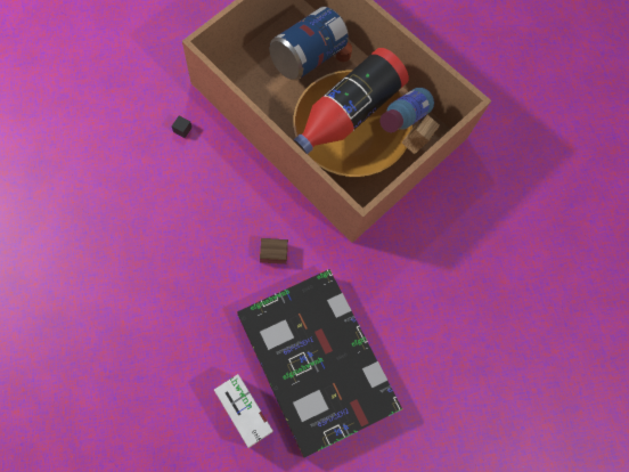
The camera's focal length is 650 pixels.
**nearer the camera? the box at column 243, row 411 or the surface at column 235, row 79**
The box at column 243, row 411 is nearer.

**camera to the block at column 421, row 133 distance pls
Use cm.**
Its depth is about 96.2 centimetres.

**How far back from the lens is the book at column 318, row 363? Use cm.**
It's about 91.2 centimetres away.

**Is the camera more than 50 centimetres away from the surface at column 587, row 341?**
Yes

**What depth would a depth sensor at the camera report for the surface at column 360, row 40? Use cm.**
Close to 108.4 centimetres.

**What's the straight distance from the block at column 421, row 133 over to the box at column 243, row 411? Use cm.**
Close to 46.6 centimetres.

